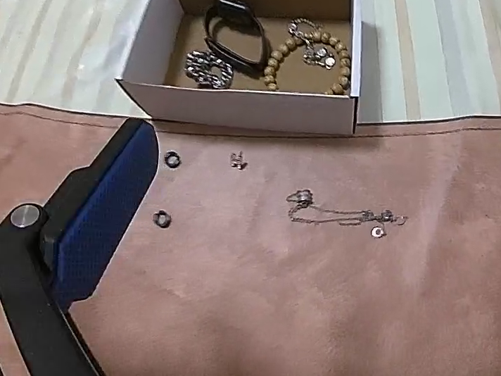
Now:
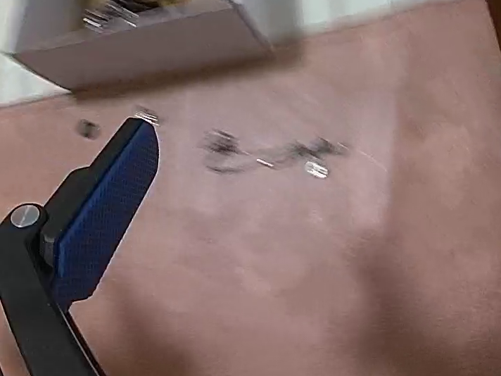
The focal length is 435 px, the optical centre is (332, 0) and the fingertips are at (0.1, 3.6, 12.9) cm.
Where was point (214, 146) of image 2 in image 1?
[295, 199]
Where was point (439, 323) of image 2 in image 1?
[448, 359]
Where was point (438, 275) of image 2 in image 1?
[454, 324]
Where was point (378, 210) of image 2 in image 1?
[419, 270]
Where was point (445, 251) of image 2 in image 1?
[462, 307]
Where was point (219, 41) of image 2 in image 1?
[322, 120]
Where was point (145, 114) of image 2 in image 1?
[236, 161]
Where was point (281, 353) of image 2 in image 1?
[322, 370]
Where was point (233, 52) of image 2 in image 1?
[330, 130]
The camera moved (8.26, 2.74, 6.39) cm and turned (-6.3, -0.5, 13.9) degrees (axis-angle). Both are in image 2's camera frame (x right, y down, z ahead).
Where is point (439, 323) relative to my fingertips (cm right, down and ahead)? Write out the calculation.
Match in image 1: (448, 359)
Lens distortion: too large to triangulate
Depth ≈ 18.4 cm
Right of the camera ≈ 5.8 cm
Down from the camera ≈ 17.7 cm
From the fingertips = (right, down, depth) − fingertips = (5.8, 17.7, 18.4) − (0.1, 3.6, 12.9) = (5.7, 14.1, 5.5) cm
Between the fingers? no
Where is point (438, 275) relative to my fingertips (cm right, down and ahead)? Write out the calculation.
Match in image 1: (454, 324)
Lens distortion: too large to triangulate
Depth ≈ 19.9 cm
Right of the camera ≈ 5.8 cm
Down from the camera ≈ 15.1 cm
From the fingertips = (right, down, depth) − fingertips = (5.8, 15.1, 19.9) − (0.1, 3.6, 12.9) = (5.7, 11.5, 7.0) cm
Between the fingers? no
